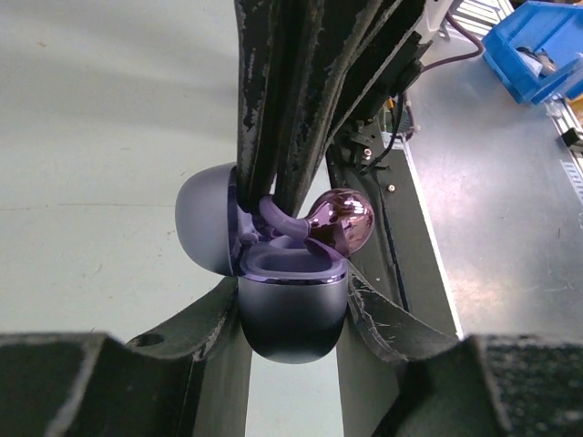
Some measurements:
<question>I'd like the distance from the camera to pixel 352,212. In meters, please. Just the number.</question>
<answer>0.094</answer>
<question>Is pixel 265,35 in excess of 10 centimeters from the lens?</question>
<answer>No</answer>
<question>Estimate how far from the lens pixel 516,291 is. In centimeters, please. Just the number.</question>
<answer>49.2</answer>
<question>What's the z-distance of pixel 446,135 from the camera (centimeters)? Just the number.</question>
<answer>60.1</answer>
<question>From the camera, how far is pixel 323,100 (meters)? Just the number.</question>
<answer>0.078</answer>
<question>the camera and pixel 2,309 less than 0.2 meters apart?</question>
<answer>No</answer>
